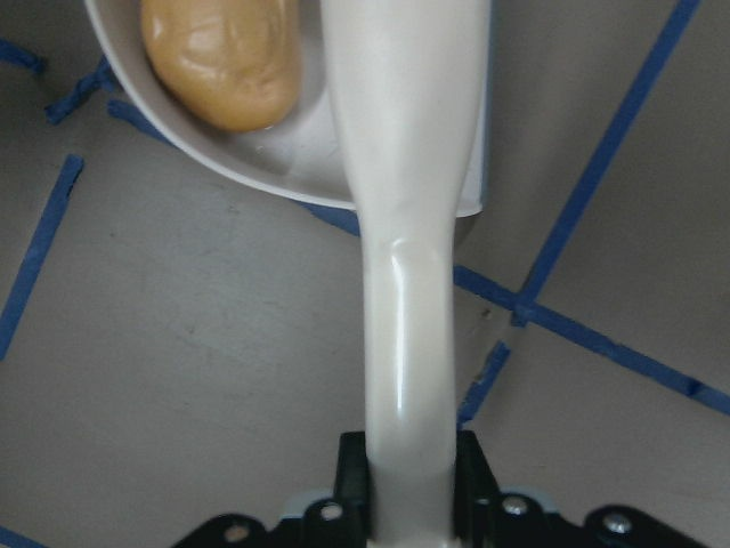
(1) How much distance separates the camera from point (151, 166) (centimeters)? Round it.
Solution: 28
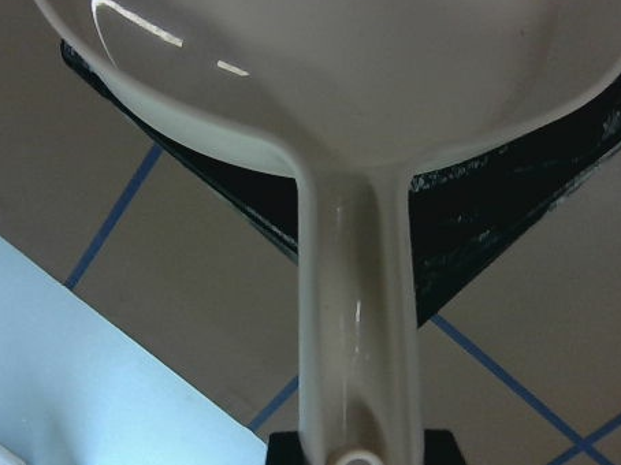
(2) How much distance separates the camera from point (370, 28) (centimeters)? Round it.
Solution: 25
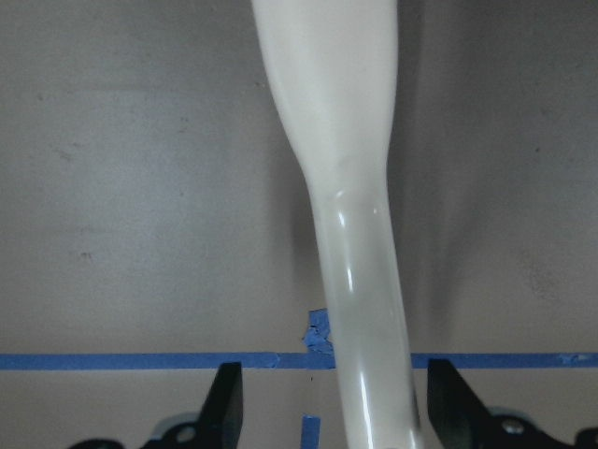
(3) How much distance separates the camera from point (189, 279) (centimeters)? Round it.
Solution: 20
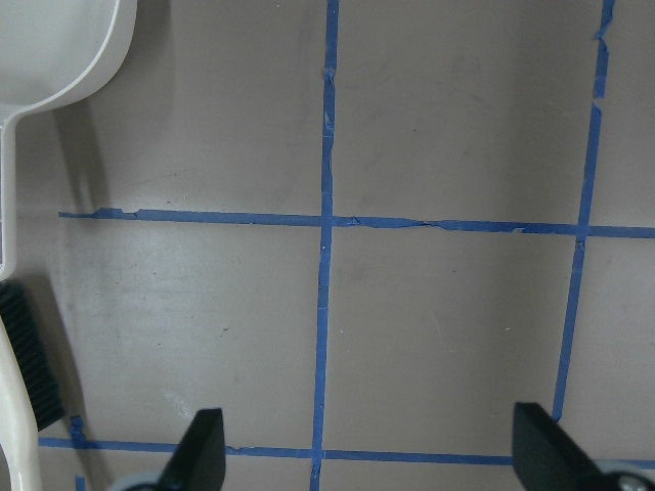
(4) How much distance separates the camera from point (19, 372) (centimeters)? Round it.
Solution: 41
